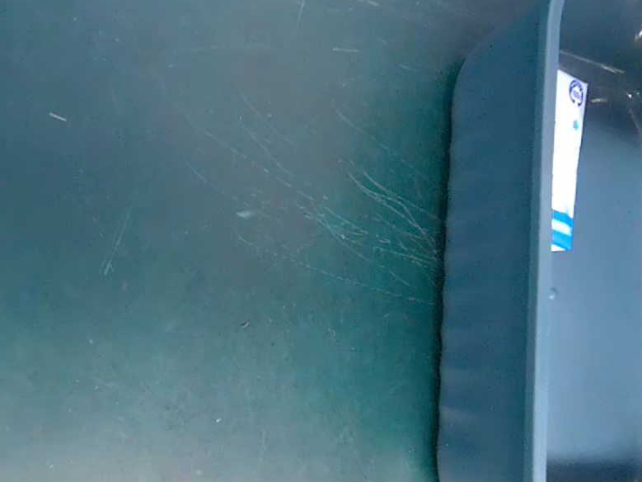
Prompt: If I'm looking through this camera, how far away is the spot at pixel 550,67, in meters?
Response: 0.208 meters.

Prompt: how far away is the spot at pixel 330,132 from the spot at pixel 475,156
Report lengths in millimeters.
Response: Best guess: 59 millimeters.

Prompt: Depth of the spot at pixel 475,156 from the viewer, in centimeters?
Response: 23.9 centimeters, roughly.

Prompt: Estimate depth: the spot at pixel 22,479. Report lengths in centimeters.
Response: 16.7 centimeters or so.

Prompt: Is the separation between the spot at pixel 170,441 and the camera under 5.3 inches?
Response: no

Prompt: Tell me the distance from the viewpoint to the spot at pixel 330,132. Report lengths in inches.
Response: 9.4 inches.

